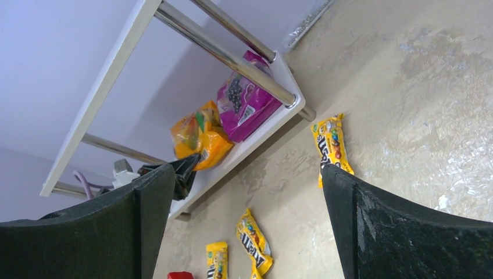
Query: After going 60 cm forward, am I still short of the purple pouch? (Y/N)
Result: N
